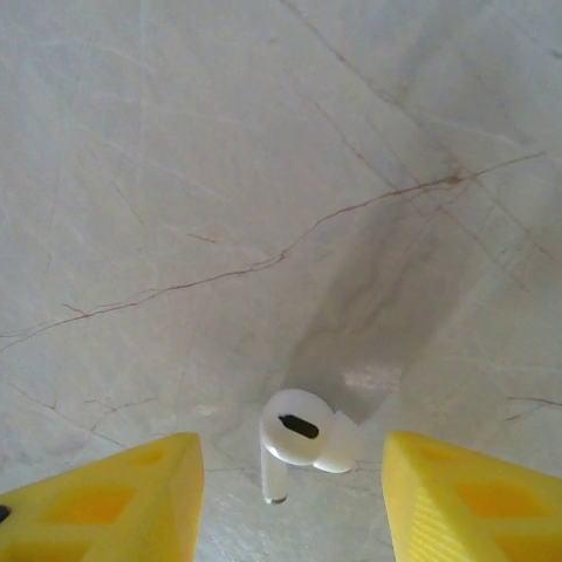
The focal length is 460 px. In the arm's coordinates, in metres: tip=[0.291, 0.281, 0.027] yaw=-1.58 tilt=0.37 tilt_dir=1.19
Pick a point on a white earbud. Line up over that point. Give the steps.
White earbud: at (303, 433)
Going straight down, the gripper lands at: (311, 416)
Offset right in the image: about -0.001 m
Offset up in the image: about -0.004 m
Image right, in the arm's axes = (cos(yaw), sin(yaw)) = (cos(-1.58), sin(-1.58)) = (-0.009, -1.000)
Image up, in the arm's axes = (-sin(yaw), cos(yaw)) = (1.000, -0.009)
Move = offset right * image right + offset up * image up = -0.001 * (-0.009, -1.000) + (-0.004) * (1.000, -0.009) = (-0.004, 0.001) m
Goal = tip + move = (0.291, 0.281) + (-0.004, 0.001) = (0.287, 0.282) m
Distance to move = sqrt((-0.004)^2 + 0.001^2) = 0.004 m
Already lined up (within 0.02 m)? 0.004 < 0.02, so yes
